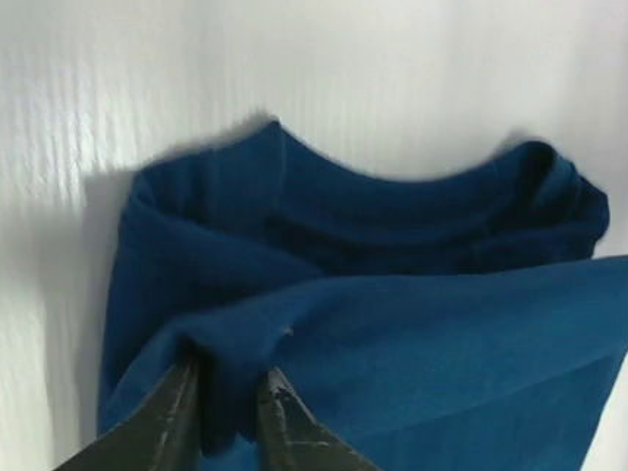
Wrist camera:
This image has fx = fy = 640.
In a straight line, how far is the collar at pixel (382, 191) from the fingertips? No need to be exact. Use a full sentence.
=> Measured from the fingertips, the collar at pixel (382, 191) is 115 millimetres away.
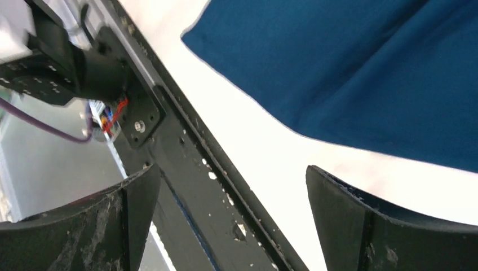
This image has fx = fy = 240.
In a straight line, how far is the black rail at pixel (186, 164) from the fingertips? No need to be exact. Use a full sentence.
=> Measured from the fingertips, the black rail at pixel (186, 164) is 143 millimetres away.
